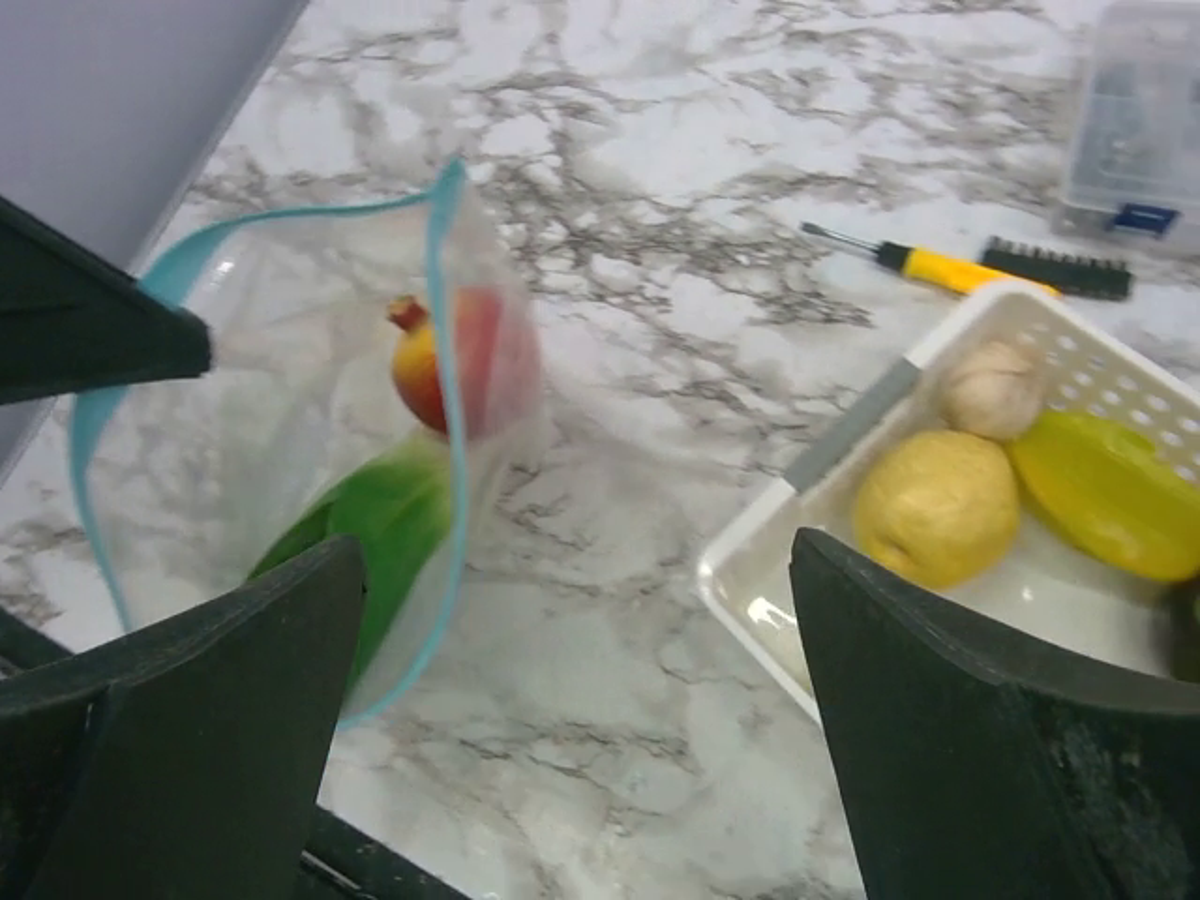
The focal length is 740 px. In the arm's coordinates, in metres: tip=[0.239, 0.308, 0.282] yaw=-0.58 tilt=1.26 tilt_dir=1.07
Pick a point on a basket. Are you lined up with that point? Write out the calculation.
Basket: at (1052, 591)
Where the gripper would land if lowered straight down: (711, 673)
Gap right in the image: about 0.172 m
Gap up in the image: about 0.034 m
Image right, in the arm's axes = (cos(yaw), sin(yaw)) = (cos(-0.58), sin(-0.58)) = (0.836, -0.548)
Image up, in the arm's axes = (-sin(yaw), cos(yaw)) = (0.548, 0.836)
Move = gap right * image right + gap up * image up = 0.172 * (0.836, -0.548) + 0.034 * (0.548, 0.836) = (0.162, -0.066) m
New position = tip + move = (0.239, 0.308) + (0.162, -0.066) = (0.401, 0.242) m
Length of the move = sqrt(0.162^2 + (-0.066)^2) = 0.175 m
Lined up (within 0.02 m)? 0.175 >= 0.02, so no
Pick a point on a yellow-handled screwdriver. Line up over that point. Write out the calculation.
Yellow-handled screwdriver: at (919, 263)
Where the gripper would land if lowered straight down: (711, 673)
Gap right in the image: about 0.135 m
Gap up in the image: about 0.220 m
Image right, in the arm's axes = (cos(yaw), sin(yaw)) = (cos(-0.58), sin(-0.58)) = (0.836, -0.548)
Image up, in the arm's axes = (-sin(yaw), cos(yaw)) = (0.548, 0.836)
Move = gap right * image right + gap up * image up = 0.135 * (0.836, -0.548) + 0.220 * (0.548, 0.836) = (0.233, 0.110) m
New position = tip + move = (0.239, 0.308) + (0.233, 0.110) = (0.472, 0.418) m
Length of the move = sqrt(0.233^2 + 0.110^2) = 0.258 m
Already lined up (within 0.02 m)? 0.258 >= 0.02, so no
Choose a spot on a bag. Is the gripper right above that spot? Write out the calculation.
Bag: at (218, 469)
Where the gripper would land if lowered straight down: (711, 673)
Gap right in the image: about -0.329 m
Gap up in the image: about 0.143 m
Image right, in the arm's axes = (cos(yaw), sin(yaw)) = (cos(-0.58), sin(-0.58)) = (0.836, -0.548)
Image up, in the arm's axes = (-sin(yaw), cos(yaw)) = (0.548, 0.836)
Move = gap right * image right + gap up * image up = -0.329 * (0.836, -0.548) + 0.143 * (0.548, 0.836) = (-0.197, 0.300) m
New position = tip + move = (0.239, 0.308) + (-0.197, 0.300) = (0.042, 0.608) m
Length of the move = sqrt((-0.197)^2 + 0.300^2) = 0.359 m
Lined up (within 0.02 m)? 0.359 >= 0.02, so no
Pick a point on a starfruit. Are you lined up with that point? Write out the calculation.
Starfruit: at (1101, 488)
Where the gripper would land if lowered straight down: (711, 673)
Gap right in the image: about 0.187 m
Gap up in the image: about 0.071 m
Image right, in the arm's axes = (cos(yaw), sin(yaw)) = (cos(-0.58), sin(-0.58)) = (0.836, -0.548)
Image up, in the arm's axes = (-sin(yaw), cos(yaw)) = (0.548, 0.836)
Move = gap right * image right + gap up * image up = 0.187 * (0.836, -0.548) + 0.071 * (0.548, 0.836) = (0.195, -0.043) m
New position = tip + move = (0.239, 0.308) + (0.195, -0.043) = (0.434, 0.265) m
Length of the move = sqrt(0.195^2 + (-0.043)^2) = 0.200 m
Lined up (within 0.02 m)? 0.200 >= 0.02, so no
